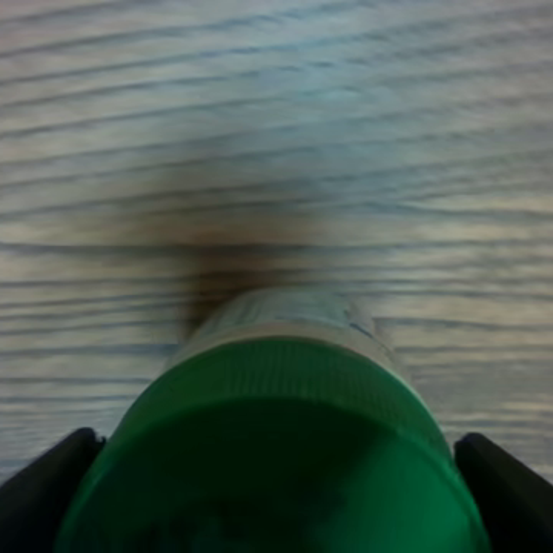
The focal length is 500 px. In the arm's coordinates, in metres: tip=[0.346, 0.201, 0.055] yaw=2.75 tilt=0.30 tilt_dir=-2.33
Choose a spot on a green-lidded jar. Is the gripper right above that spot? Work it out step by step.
Green-lidded jar: at (275, 453)
Spot straight below the gripper: (272, 356)
Offset right in the picture ~ -0.005 m
Offset up in the picture ~ 0.017 m (as if seen from straight overhead; perspective puts the point's pixel below the landing spot)
Picture right, in the arm's axes = (cos(yaw), sin(yaw)) = (cos(2.75), sin(2.75)) = (-0.924, 0.382)
Picture up, in the arm's axes = (-sin(yaw), cos(yaw)) = (-0.382, -0.924)
Move = offset right * picture right + offset up * picture up = -0.005 * (-0.924, 0.382) + 0.017 * (-0.382, -0.924) = (-0.002, -0.018) m
New position = tip + move = (0.346, 0.201) + (-0.002, -0.018) = (0.344, 0.183) m
Length of the move = sqrt((-0.002)**2 + (-0.018)**2) = 0.018 m
Lined up (within 0.02 m)? 0.018 < 0.02, so yes
